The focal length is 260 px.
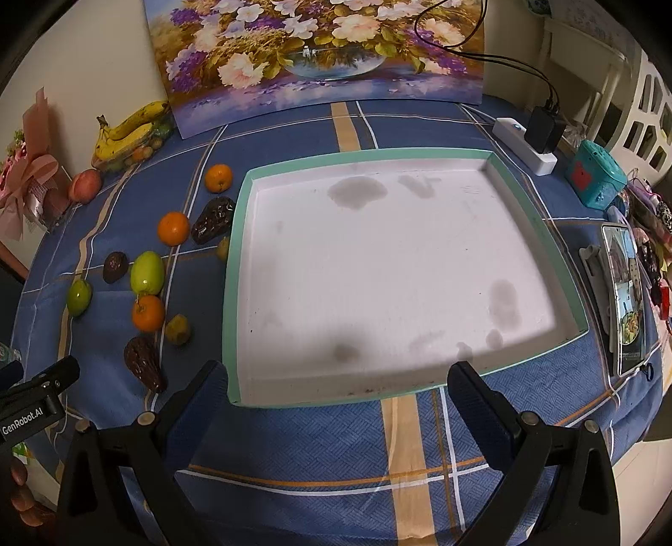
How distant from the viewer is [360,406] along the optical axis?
0.162 metres

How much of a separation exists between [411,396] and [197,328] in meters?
0.183

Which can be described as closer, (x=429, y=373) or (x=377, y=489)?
(x=377, y=489)

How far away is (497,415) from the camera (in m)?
0.060

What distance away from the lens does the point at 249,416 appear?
162mm

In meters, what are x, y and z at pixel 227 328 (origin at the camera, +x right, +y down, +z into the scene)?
(-0.078, 0.039, 0.172)

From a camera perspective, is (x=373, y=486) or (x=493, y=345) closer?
(x=373, y=486)

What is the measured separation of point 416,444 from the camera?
14.3 centimetres

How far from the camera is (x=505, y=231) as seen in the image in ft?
0.734

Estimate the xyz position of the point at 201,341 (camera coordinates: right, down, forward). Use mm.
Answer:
(-115, 57, 195)

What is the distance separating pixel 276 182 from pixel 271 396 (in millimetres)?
213

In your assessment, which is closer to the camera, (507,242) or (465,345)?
(465,345)

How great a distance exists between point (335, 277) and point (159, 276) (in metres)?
0.173

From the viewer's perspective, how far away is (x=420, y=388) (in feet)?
0.484

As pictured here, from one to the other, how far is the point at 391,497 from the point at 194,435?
0.139 m

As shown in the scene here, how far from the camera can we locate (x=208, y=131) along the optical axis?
389mm

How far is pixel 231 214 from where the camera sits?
0.786ft

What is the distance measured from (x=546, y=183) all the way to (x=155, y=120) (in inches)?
26.87

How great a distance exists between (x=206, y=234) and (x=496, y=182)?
327 millimetres

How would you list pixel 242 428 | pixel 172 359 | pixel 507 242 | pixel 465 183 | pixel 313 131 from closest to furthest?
pixel 242 428 < pixel 172 359 < pixel 507 242 < pixel 465 183 < pixel 313 131

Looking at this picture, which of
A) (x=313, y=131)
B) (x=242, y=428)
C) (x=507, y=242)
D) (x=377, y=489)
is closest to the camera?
(x=377, y=489)

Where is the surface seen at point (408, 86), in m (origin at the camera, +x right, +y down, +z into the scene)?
(0.126, -0.331, 0.360)

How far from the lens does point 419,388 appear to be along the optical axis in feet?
0.503
